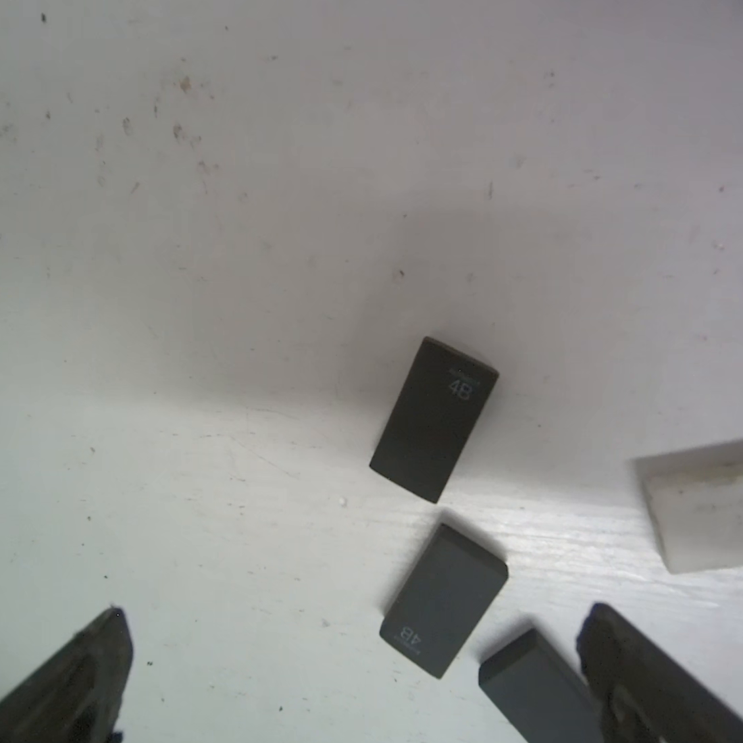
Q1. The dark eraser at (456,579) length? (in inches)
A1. around 1.8 inches

